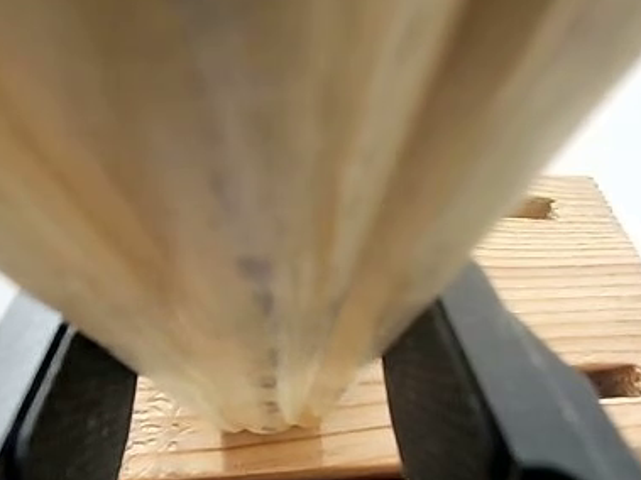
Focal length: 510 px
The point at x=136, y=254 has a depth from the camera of 2.3 in.
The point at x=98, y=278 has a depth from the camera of 2.4 in.
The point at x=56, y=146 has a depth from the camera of 1.8 in.
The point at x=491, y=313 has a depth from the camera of 2.8 in.
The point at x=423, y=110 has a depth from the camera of 1.8 in.
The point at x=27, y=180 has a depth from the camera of 1.9 in.
